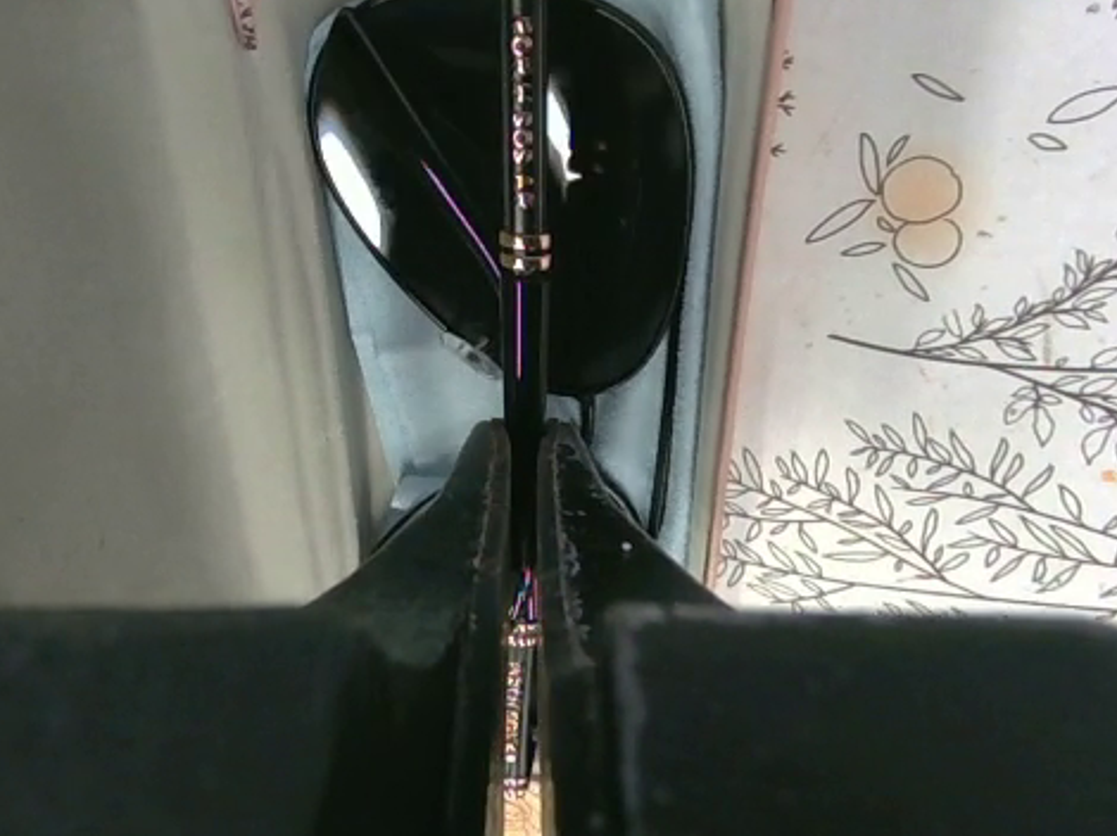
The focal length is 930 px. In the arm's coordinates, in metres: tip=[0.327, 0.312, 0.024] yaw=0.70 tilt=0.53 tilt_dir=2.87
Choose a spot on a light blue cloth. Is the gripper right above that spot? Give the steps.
Light blue cloth: pixel (431, 390)
Where the gripper would land: (546, 411)
Offset right in the image ~ -0.021 m
Offset up in the image ~ 0.002 m
Image right, in the arm's axes = (cos(yaw), sin(yaw)) = (cos(0.70), sin(0.70)) = (0.765, 0.644)
Image up, in the arm's axes = (-sin(yaw), cos(yaw)) = (-0.644, 0.765)
Move = offset right * image right + offset up * image up = -0.021 * (0.765, 0.644) + 0.002 * (-0.644, 0.765) = (-0.017, -0.012) m
Goal = tip + move = (0.327, 0.312) + (-0.017, -0.012) = (0.310, 0.300) m
Distance to move = sqrt((-0.017)**2 + (-0.012)**2) = 0.021 m
Lined up (within 0.02 m)? 0.021 >= 0.02, so no
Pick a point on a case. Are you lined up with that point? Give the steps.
Case: pixel (65, 381)
Where the gripper would land: (546, 411)
Offset right in the image ~ -0.047 m
Offset up in the image ~ 0.025 m
Image right, in the arm's axes = (cos(yaw), sin(yaw)) = (cos(0.70), sin(0.70)) = (0.765, 0.644)
Image up, in the arm's axes = (-sin(yaw), cos(yaw)) = (-0.644, 0.765)
Move = offset right * image right + offset up * image up = -0.047 * (0.765, 0.644) + 0.025 * (-0.644, 0.765) = (-0.052, -0.011) m
Goal = tip + move = (0.327, 0.312) + (-0.052, -0.011) = (0.275, 0.301) m
Distance to move = sqrt((-0.052)**2 + (-0.011)**2) = 0.053 m
Lined up (within 0.02 m)? 0.053 >= 0.02, so no
